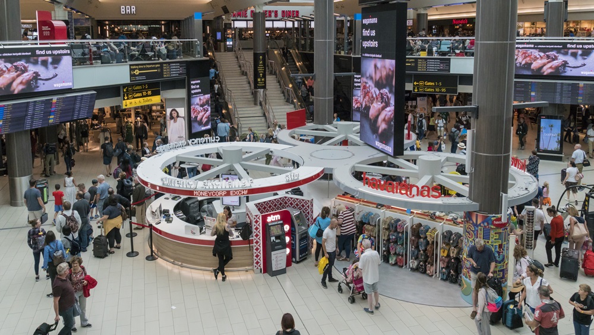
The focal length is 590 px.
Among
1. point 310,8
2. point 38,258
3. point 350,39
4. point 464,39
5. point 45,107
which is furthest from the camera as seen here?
point 310,8

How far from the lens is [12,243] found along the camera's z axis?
43.2ft

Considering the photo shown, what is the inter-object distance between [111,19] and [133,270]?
25.5 m

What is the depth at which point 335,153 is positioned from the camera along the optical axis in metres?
15.7

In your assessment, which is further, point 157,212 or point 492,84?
point 157,212

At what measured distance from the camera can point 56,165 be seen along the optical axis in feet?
69.6

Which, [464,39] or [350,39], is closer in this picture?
[464,39]

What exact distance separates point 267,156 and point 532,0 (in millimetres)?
17665

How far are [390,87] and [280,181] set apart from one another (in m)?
3.63

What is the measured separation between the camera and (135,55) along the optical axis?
1997 cm

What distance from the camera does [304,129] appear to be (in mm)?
19766

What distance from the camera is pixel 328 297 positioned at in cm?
1030

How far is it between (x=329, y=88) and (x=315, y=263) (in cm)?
974

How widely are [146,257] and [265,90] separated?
52.9ft

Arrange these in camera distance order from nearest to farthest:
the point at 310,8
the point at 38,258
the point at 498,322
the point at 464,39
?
the point at 498,322, the point at 38,258, the point at 464,39, the point at 310,8

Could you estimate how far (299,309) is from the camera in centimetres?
984

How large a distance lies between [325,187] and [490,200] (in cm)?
825

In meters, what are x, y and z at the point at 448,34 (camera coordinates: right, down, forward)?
(10.25, -8.99, 40.03)

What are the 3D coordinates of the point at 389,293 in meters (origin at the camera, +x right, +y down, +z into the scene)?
(1.62, 2.20, 10.40)

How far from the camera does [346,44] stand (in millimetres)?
28062

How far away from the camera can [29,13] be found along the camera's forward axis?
28.0 m

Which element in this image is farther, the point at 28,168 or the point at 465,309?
the point at 28,168

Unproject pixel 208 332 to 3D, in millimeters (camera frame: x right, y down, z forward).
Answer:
(-1360, 2521, 9078)
